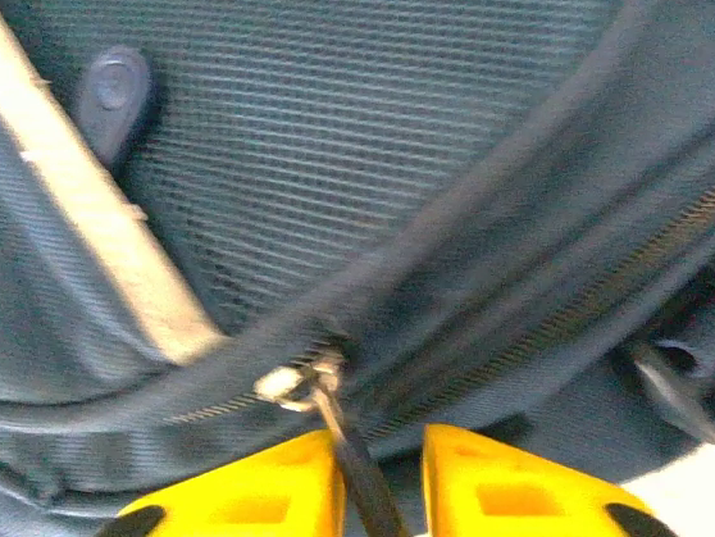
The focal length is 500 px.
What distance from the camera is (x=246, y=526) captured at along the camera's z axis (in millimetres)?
61

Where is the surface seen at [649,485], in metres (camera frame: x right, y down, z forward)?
(0.095, 0.070, 0.157)

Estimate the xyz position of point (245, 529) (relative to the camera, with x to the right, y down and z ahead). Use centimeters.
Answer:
(-1.3, 3.1, 6.0)

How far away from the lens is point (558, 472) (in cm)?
7.1

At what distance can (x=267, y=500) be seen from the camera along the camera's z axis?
7.0 cm

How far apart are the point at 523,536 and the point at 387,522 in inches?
0.81

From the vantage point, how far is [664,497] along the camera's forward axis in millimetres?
156

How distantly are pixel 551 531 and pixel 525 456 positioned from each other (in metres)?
0.018

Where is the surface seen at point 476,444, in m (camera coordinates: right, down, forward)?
(0.020, 0.029, 0.082)

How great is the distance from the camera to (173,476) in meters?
0.104

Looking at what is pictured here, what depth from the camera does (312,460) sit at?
0.257ft

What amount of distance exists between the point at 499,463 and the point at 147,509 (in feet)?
0.161

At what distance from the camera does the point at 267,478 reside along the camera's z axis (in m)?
0.073

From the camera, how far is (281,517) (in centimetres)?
6.6

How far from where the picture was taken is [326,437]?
8.6cm
